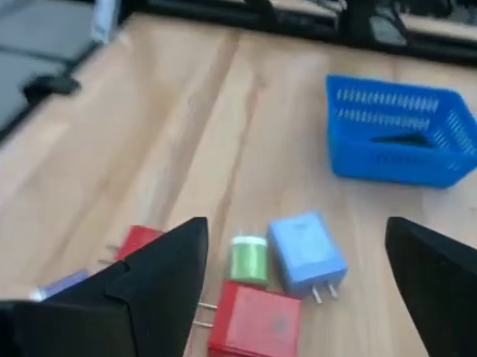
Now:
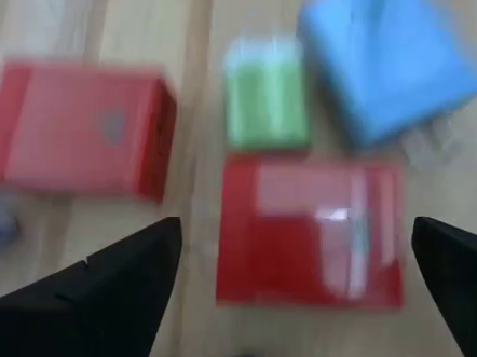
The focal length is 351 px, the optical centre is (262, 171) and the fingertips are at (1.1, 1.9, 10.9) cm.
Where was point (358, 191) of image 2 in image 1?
[284, 306]
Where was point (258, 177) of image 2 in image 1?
[239, 291]
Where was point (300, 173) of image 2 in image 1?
[259, 293]
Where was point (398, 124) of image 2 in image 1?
[308, 278]
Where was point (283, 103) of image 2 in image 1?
[257, 261]
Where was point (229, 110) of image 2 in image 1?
[231, 262]
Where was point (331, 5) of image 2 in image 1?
[282, 225]
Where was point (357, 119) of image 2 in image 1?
[289, 273]
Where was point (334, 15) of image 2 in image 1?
[284, 228]
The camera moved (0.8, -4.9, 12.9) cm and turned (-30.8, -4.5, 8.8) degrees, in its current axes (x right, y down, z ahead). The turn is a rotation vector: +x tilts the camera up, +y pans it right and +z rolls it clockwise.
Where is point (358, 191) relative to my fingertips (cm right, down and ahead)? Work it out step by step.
Same point in image 1: (284, 306)
Lens distortion: small
Without the rotation = (284, 306) rotated by (30.8, 4.5, -8.8) degrees = (316, 105)
Disparity in y = 105 - 191 = -86 px
Pixels from centre = 105 - 171 = -66 px
Depth = (focal length × move down - pixels from centre × move ahead) / disparity = (351 × (-4.9) - (-66) × 12.9) / (-86) = (-1719.9 - (-851.4)) / (-86) = -868.5 / (-86) = 10.1 cm
Right of the camera = (x - centre x) × depth / focal length = (358 - 262) × 10.1 / 351 = 2.8 cm
Down from the camera = (y - centre y) × depth / focal length = (191 - 171) × 10.1 / 351 = 0.6 cm
From the fingertips = (right, down, depth) - fingertips = (2.8, 0.6, 10.1) - (1.1, 1.9, 10.9) = (1.7, -1.3, -0.8) cm
Between the fingers? maybe
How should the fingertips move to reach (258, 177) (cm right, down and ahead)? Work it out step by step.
Same point in image 1: (239, 291)
Lens distortion: small
Without the rotation = (239, 291) rotated by (30.8, 4.5, -8.8) degrees = (271, 97)
Disparity in y = 97 - 177 = -80 px
Pixels from centre = 97 - 171 = -74 px
Depth = (focal length × move down - pixels from centre × move ahead) / disparity = (351 × (-4.9) - (-74) × 12.9) / (-80) = (-1719.9 - (-954.6)) / (-80) = -765.3 / (-80) = 9.6 cm
Right of the camera = (x - centre x) × depth / focal length = (258 - 262) × 9.6 / 351 = -0.1 cm
Down from the camera = (y - centre y) × depth / focal length = (177 - 171) × 9.6 / 351 = 0.2 cm
From the fingertips = (right, down, depth) - fingertips = (-0.1, 0.2, 9.6) - (1.1, 1.9, 10.9) = (-1.2, -1.7, -1.3) cm
Between the fingers? no
